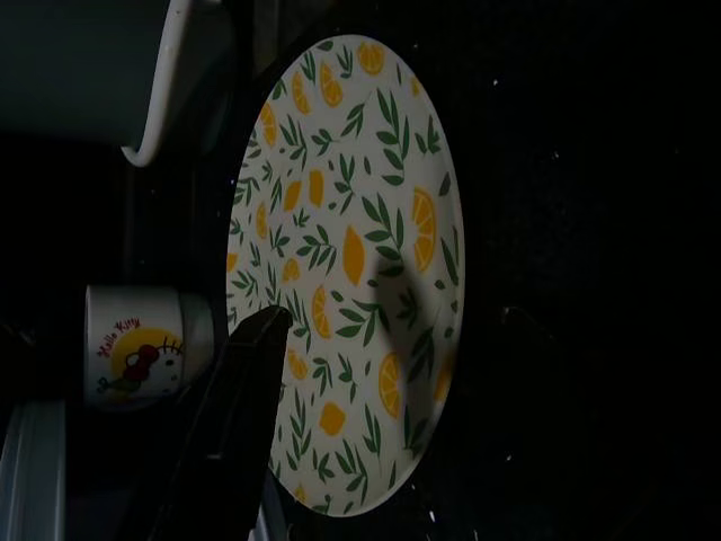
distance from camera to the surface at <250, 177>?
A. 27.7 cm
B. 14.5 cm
A.
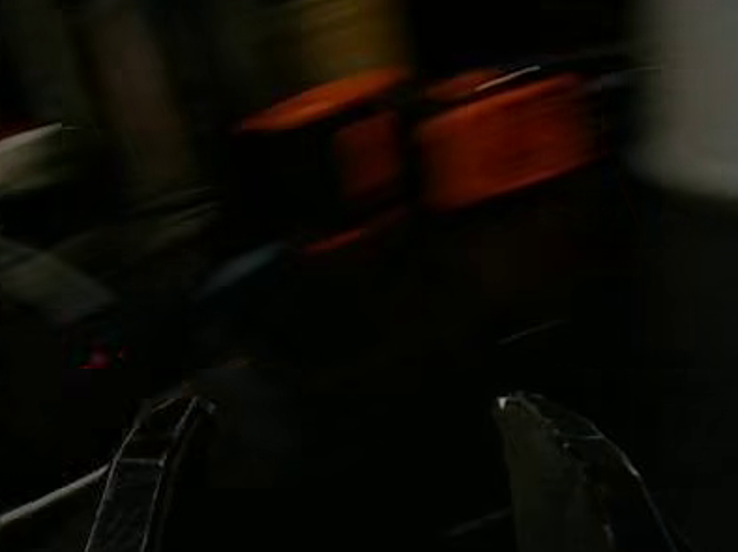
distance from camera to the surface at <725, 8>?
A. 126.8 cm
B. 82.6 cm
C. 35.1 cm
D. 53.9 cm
C.
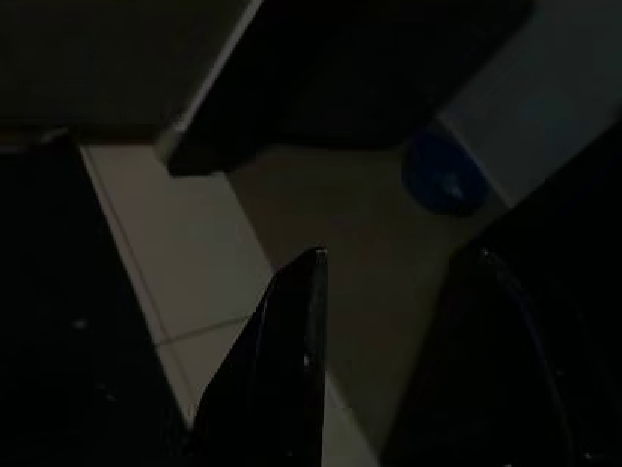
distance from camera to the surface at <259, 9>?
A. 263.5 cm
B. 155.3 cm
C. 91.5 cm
C.
